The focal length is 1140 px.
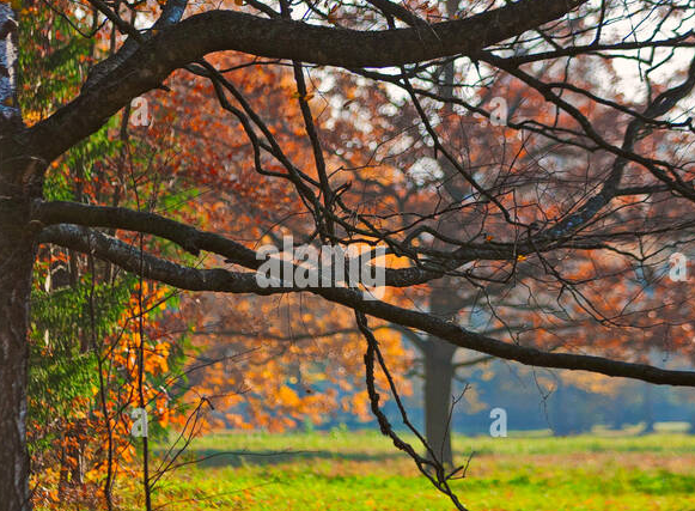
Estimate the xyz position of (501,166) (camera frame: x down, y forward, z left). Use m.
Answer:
(-0.57, 7.41, -0.99)

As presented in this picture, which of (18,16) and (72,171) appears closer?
(18,16)

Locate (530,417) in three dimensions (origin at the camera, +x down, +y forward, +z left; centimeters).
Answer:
(1113, 7798, -1256)

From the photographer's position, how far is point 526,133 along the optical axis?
8008 millimetres

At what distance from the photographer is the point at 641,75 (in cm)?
687

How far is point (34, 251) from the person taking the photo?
730cm

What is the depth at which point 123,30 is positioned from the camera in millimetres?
7042

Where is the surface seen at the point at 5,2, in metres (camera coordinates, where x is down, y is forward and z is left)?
(-1.67, 7.60, 2.27)

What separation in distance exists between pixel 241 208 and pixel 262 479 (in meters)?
5.17

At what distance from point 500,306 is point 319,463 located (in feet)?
18.6

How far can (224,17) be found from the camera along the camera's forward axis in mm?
6841

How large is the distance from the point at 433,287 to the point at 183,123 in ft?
23.8

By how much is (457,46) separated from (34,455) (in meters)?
9.79

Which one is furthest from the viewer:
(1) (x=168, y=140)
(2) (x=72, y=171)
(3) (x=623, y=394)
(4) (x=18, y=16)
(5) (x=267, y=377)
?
(3) (x=623, y=394)

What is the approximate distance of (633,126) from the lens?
681cm

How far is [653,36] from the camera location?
22.5 feet

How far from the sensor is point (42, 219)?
23.4 feet

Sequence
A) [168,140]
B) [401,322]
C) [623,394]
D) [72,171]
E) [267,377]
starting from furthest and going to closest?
[623,394], [267,377], [168,140], [72,171], [401,322]

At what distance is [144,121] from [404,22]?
10.1m

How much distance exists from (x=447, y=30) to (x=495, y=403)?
228ft

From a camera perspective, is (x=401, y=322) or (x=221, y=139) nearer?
(x=401, y=322)

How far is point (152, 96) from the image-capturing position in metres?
18.4

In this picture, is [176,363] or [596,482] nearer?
[176,363]
